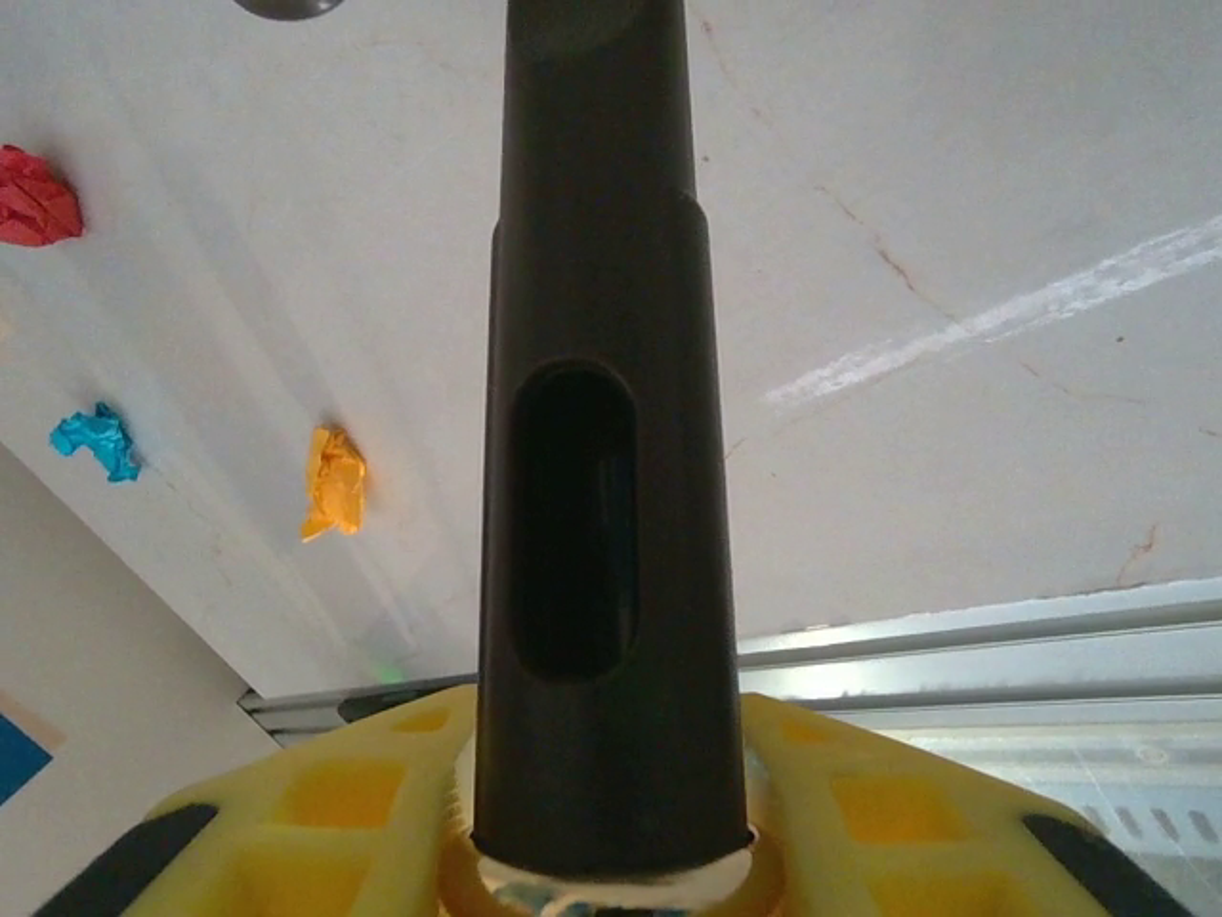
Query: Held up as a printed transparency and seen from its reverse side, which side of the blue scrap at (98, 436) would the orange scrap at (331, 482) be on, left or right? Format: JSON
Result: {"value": "left"}
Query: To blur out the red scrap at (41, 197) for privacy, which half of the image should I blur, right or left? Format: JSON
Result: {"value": "left"}
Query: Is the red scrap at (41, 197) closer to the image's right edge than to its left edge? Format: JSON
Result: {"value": "no"}
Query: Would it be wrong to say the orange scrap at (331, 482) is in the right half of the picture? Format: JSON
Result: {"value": "yes"}
